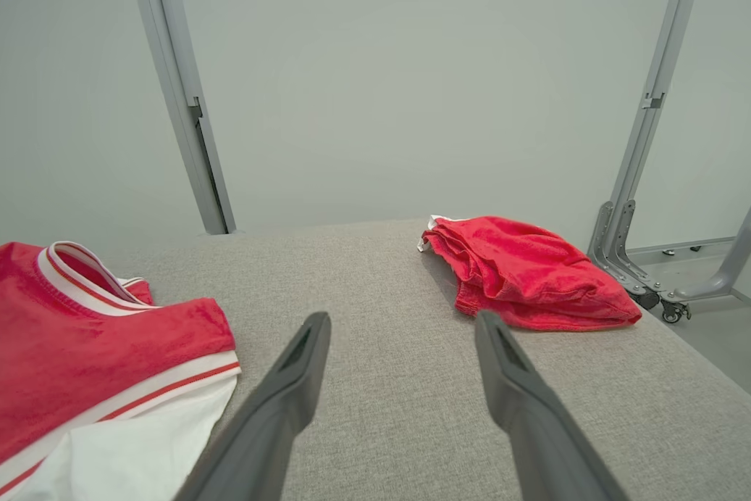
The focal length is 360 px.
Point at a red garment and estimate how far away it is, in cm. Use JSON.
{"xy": [529, 278], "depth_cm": 29.9}
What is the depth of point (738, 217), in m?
1.125
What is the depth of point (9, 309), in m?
0.225
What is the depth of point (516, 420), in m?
0.079
